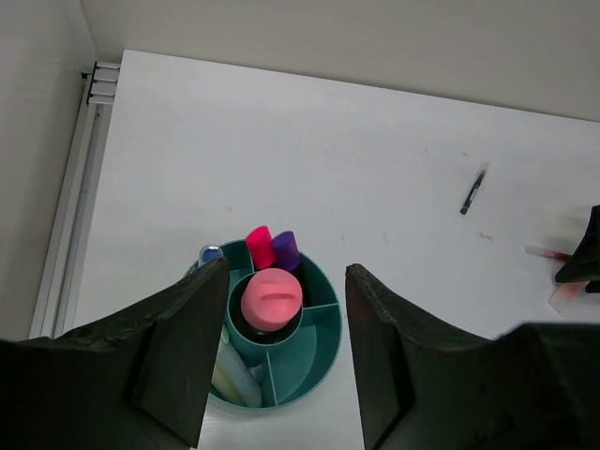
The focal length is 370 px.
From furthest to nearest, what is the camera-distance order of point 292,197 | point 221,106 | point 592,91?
point 592,91 > point 221,106 > point 292,197

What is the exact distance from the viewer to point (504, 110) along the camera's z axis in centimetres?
75.9

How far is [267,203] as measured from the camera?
0.488m

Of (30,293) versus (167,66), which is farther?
(167,66)

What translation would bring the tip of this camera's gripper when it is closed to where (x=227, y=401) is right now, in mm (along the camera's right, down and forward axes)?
(-52, 123, 145)

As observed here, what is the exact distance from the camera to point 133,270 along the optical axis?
0.399m

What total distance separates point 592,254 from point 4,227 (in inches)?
27.57

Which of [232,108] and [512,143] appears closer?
[232,108]

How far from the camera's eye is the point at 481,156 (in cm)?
66.0

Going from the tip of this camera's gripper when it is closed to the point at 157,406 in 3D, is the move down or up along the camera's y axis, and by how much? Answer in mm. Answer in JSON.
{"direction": "down", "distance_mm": 22}

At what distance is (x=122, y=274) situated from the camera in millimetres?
394

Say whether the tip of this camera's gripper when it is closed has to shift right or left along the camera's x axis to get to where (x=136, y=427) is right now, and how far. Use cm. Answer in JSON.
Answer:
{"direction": "left", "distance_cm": 2.7}

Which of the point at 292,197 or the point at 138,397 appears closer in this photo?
the point at 138,397

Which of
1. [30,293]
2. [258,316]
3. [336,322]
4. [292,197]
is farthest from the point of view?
[292,197]

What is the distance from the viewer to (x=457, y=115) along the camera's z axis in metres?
0.702

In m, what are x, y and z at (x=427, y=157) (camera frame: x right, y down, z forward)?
(0.216, -0.118, 0.619)

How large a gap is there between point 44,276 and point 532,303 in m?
0.627

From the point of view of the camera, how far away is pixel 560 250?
591mm

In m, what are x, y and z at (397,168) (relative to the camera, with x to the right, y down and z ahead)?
(0.155, -0.095, 0.586)

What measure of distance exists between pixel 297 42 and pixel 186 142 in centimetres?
25.0

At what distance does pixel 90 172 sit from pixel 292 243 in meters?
0.301

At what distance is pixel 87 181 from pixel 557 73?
32.88 inches

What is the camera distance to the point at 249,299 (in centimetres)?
26.1

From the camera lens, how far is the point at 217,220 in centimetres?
45.6

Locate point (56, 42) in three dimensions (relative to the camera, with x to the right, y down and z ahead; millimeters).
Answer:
(-308, -235, 461)

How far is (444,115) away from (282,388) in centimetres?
57.8

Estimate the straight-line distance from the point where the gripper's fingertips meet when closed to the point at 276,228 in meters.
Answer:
0.324
